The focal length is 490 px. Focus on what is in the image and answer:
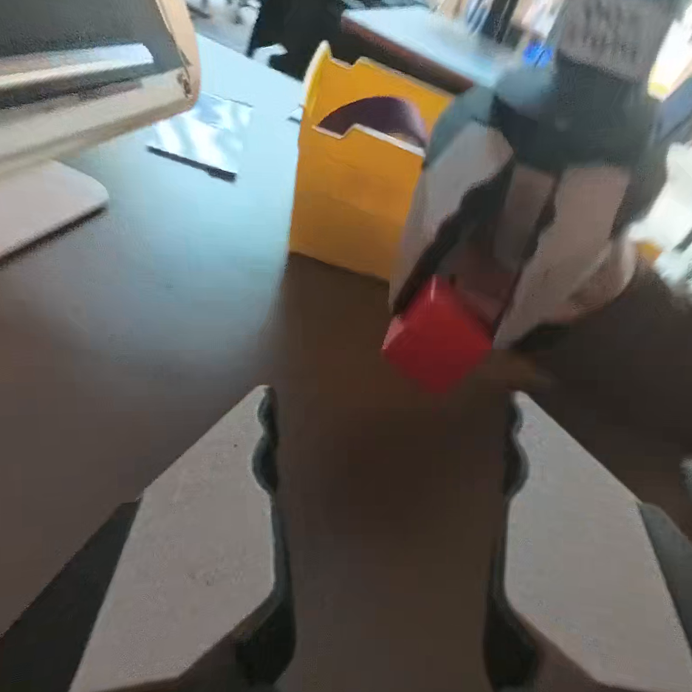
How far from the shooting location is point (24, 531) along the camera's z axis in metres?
0.18

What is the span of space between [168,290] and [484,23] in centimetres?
282.2

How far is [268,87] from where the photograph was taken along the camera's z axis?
723mm

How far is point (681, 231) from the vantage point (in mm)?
4008

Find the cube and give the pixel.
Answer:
[437,338]

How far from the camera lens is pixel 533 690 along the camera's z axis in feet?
0.19

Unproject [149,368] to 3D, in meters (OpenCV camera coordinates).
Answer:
(-0.101, 0.016, 0.269)

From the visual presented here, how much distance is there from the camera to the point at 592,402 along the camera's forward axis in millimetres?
363

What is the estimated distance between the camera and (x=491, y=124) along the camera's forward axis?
223mm

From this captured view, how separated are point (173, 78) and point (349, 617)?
0.31 meters

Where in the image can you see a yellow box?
(352, 180)

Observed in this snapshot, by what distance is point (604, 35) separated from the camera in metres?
0.23

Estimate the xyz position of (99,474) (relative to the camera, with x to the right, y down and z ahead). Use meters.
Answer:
(-0.104, 0.057, 0.212)

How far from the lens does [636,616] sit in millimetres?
60
